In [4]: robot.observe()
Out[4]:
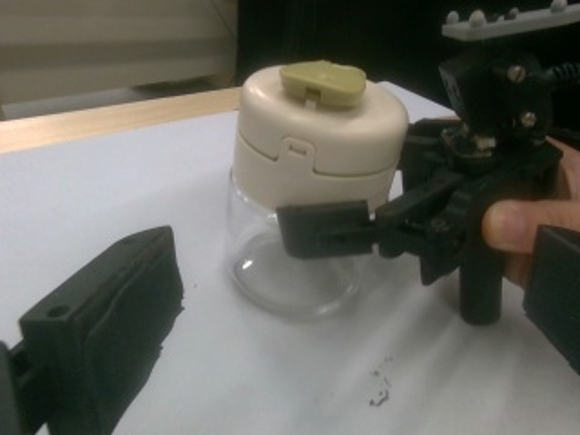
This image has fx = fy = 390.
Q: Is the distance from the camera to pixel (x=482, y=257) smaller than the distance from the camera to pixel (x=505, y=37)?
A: no
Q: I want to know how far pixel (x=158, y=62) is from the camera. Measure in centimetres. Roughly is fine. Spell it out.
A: one hundred fifty-seven centimetres
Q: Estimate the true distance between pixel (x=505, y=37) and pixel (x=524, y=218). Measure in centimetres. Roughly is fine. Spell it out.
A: seven centimetres
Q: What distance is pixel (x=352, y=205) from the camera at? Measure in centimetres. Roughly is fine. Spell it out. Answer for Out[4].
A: fifteen centimetres
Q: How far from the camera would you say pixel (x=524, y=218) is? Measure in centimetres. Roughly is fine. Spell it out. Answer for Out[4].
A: fourteen centimetres
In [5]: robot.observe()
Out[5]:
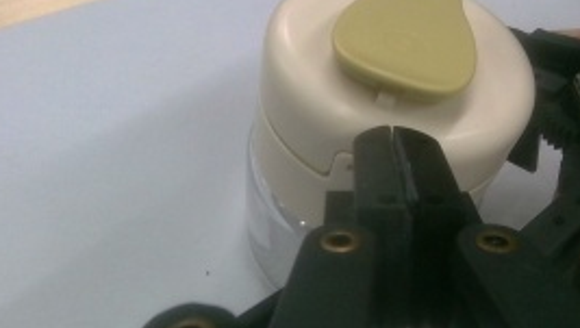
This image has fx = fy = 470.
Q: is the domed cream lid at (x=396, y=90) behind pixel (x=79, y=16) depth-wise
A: no
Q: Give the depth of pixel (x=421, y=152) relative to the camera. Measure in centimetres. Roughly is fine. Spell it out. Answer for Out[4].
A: twenty-one centimetres
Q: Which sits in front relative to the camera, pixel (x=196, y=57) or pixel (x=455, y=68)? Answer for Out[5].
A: pixel (x=455, y=68)
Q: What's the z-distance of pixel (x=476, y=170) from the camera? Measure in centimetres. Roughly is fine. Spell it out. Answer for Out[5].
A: nine centimetres
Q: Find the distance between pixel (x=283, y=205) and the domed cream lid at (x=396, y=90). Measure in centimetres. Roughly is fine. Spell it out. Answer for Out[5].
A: five centimetres
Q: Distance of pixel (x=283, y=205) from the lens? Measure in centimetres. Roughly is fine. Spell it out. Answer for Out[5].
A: thirteen centimetres
